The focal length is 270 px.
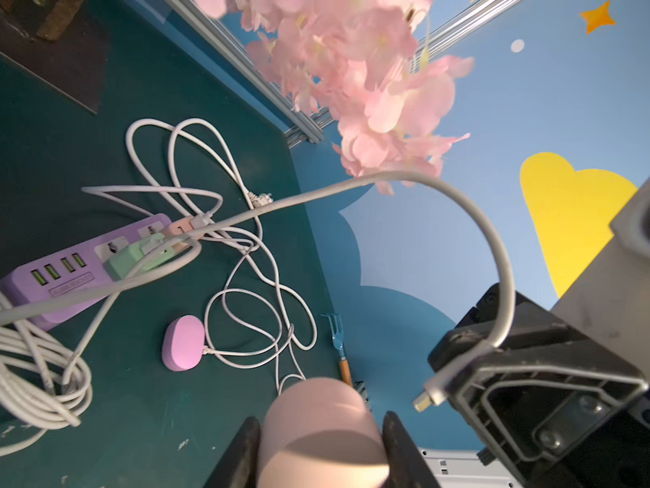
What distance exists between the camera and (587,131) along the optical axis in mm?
583

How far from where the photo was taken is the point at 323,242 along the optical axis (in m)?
0.796

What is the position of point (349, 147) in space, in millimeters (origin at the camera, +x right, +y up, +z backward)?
(14, 52, -165)

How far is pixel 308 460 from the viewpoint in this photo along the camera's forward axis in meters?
0.070

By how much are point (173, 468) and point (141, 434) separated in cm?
5.1

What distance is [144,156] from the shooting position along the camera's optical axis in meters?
0.359

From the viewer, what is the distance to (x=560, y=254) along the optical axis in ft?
1.935

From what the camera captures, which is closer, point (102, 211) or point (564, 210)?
point (102, 211)

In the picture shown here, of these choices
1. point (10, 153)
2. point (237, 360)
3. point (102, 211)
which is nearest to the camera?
point (10, 153)

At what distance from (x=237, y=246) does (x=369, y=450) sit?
0.398m

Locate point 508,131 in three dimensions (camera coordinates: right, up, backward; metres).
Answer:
(0.407, 0.230, -0.637)

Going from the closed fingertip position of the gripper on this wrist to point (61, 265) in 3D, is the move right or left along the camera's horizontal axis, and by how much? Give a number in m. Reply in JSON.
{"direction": "left", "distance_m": 0.217}

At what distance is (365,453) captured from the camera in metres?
0.073

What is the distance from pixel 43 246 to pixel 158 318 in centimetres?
11.9

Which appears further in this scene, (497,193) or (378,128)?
(497,193)

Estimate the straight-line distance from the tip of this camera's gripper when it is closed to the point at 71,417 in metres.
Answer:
0.221

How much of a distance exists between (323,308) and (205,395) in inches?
14.84

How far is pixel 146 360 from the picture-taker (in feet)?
0.905

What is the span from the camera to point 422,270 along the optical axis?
2.282 feet

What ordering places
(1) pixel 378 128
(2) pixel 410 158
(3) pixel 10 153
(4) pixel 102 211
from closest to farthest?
(1) pixel 378 128, (2) pixel 410 158, (3) pixel 10 153, (4) pixel 102 211

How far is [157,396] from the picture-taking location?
273 mm

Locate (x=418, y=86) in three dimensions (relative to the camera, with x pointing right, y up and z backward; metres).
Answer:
(0.042, 0.066, -0.130)

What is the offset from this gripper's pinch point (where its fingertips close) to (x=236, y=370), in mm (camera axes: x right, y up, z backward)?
(-124, -111, -283)

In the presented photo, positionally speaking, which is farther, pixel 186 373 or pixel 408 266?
pixel 408 266

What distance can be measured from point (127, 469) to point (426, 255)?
2.155ft

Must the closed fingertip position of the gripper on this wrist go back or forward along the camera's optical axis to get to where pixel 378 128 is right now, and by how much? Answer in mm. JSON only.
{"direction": "forward", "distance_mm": 54}
